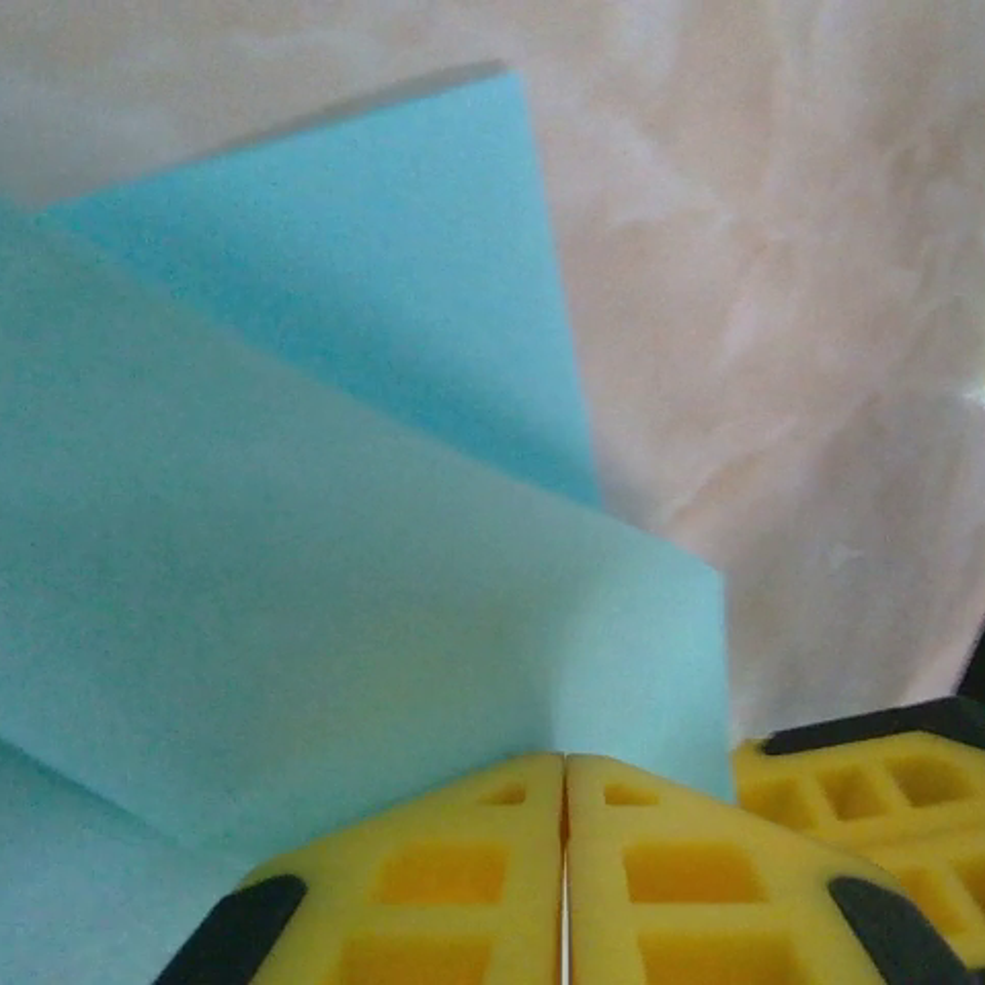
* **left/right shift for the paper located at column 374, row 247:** 1.6 centimetres left
